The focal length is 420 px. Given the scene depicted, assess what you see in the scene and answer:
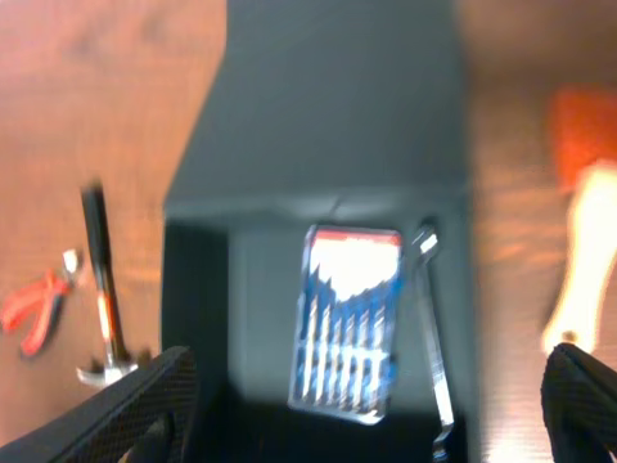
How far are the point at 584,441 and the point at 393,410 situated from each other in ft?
0.800

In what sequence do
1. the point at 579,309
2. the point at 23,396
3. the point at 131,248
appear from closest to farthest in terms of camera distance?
the point at 579,309 < the point at 131,248 < the point at 23,396

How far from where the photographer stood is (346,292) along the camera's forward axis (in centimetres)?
31.3

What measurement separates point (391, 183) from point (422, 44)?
0.141 meters

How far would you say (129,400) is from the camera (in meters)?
0.071

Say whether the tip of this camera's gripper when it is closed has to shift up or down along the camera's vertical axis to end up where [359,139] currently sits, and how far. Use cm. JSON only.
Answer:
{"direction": "up", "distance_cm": 9.5}

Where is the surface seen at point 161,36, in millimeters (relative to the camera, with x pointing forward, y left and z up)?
(415, 142, 189)

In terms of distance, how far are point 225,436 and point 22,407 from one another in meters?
0.227

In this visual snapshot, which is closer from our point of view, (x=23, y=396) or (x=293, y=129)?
(x=293, y=129)

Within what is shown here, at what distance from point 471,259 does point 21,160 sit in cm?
46.1

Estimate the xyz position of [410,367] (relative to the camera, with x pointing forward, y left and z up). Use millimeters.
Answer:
(297, -74, -98)

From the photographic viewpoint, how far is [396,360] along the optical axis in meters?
0.302

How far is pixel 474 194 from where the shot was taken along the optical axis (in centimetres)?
29.7

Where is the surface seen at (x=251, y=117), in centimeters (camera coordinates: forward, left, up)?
(32.2, 4.3, 8.7)

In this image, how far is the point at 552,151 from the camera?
0.281 metres

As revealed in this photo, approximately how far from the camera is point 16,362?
434 millimetres

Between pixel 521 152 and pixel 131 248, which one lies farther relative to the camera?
pixel 131 248

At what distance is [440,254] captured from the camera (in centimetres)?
29.5

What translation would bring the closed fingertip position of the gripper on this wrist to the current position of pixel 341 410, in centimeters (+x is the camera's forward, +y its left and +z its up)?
(21.2, -1.6, -9.8)

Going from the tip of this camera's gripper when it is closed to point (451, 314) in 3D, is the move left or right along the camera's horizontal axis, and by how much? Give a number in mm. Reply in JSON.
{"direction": "right", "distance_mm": 94}

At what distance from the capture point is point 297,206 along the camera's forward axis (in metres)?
0.258

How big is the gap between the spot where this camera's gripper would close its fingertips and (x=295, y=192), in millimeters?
179

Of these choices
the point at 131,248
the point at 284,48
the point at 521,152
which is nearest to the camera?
the point at 521,152

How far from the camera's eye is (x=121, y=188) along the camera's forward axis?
41.2 centimetres

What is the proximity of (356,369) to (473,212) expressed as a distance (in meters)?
0.142

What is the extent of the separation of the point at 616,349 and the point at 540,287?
0.196 ft

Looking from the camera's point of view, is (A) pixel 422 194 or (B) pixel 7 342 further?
(B) pixel 7 342
